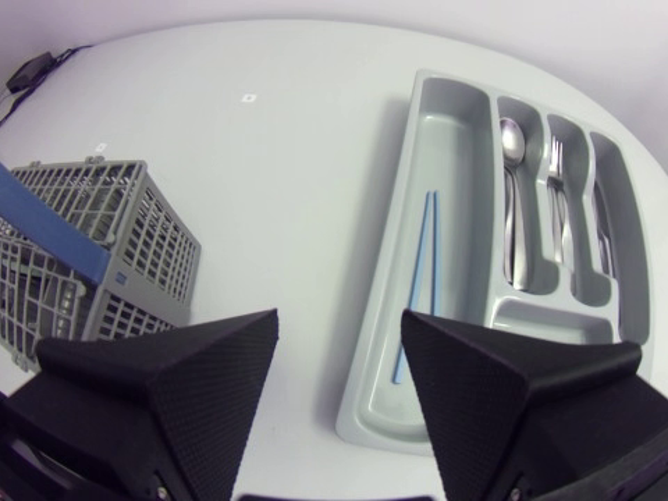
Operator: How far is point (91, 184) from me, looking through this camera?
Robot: It's 6.5 in away.
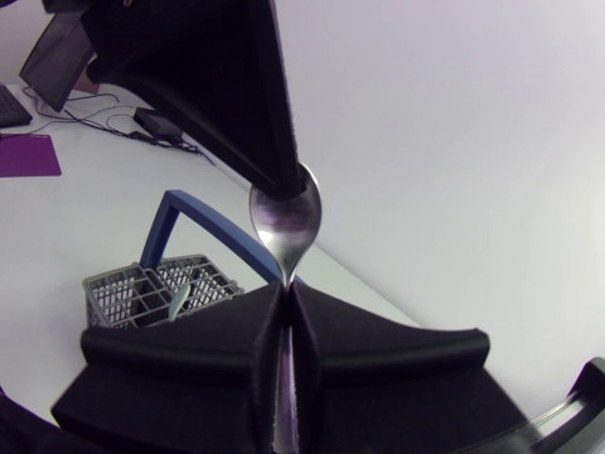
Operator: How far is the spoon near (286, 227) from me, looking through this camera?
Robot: It's 4.4 in away.
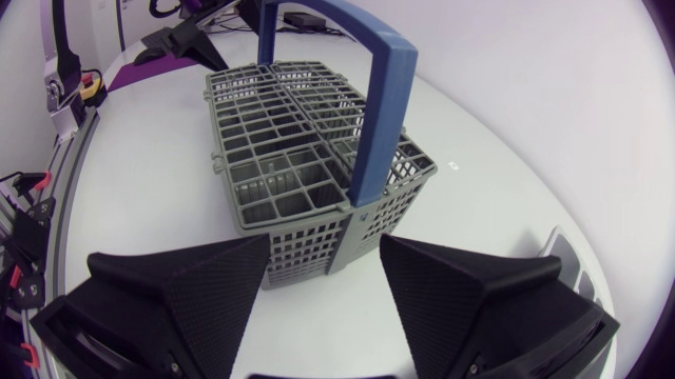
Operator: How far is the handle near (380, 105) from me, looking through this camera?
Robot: It's 3.8 in away.
